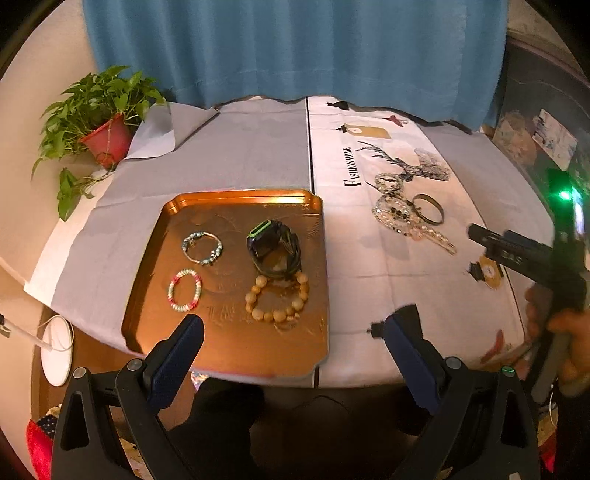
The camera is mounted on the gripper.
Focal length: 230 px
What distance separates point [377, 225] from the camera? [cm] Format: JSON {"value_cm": 30.6}
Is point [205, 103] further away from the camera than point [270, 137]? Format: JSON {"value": true}
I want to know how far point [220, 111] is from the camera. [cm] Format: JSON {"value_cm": 58.4}
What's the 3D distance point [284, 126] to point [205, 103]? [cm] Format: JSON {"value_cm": 28.0}
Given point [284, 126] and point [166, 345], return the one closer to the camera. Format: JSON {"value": "point [166, 345]"}
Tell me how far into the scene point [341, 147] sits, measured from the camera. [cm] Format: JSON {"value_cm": 42.5}
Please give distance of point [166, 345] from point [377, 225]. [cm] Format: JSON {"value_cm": 29.5}
